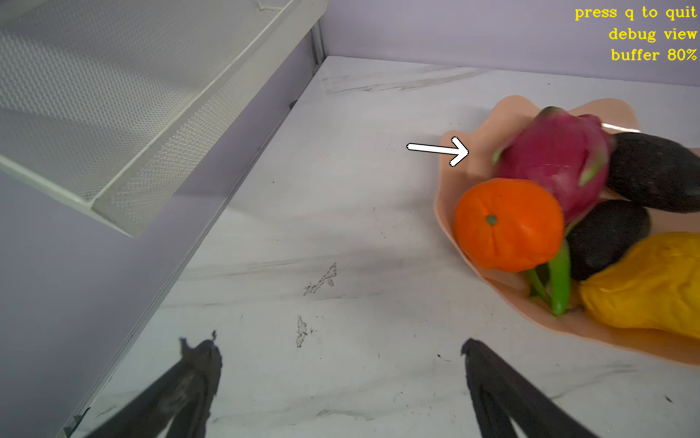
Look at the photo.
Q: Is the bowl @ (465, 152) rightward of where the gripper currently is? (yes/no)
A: yes
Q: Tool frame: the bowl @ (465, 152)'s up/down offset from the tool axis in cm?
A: up: 1.9 cm
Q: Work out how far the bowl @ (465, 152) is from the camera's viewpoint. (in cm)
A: 29.4 cm
